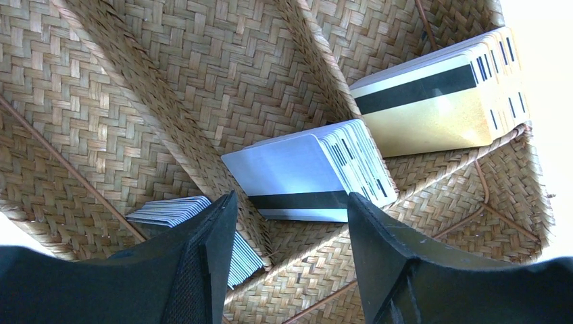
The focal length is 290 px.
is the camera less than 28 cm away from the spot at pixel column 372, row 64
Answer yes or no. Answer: Yes
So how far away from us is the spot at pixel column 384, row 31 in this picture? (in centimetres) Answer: 19.5 cm or so.
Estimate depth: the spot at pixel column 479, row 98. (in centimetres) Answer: Depth: 15.0 cm.
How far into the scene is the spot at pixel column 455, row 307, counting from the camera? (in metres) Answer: Depth: 0.055 m.
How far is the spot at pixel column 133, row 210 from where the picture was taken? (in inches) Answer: Somewhere near 8.4 in.
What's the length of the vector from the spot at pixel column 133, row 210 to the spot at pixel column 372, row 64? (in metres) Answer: Looks like 0.201 m.
